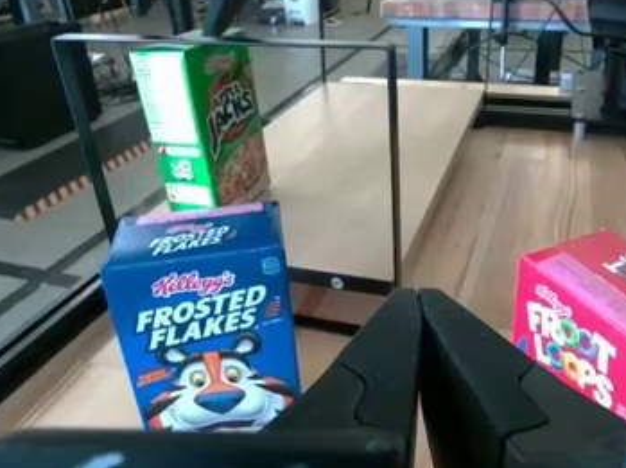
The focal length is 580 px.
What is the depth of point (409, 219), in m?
0.408
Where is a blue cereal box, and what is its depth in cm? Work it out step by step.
Location: (196, 284)
Edge pixels: (118, 333), (289, 312)
Size in the image = √((289 − 118)² + (333 − 312)²) = 172 px
Real size ≈ 6.9 cm
Depth = focal length × real size / size in the image = 580 × 6.9 / 172 = 23.3 cm
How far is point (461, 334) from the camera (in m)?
0.084
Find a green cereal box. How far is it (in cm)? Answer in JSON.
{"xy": [192, 78], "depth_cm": 36.1}
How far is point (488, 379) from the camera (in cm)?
7.0
